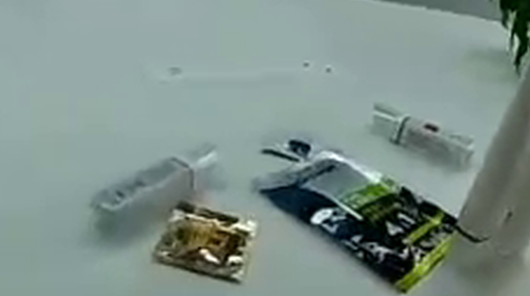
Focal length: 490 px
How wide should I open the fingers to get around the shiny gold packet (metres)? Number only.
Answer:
0.063
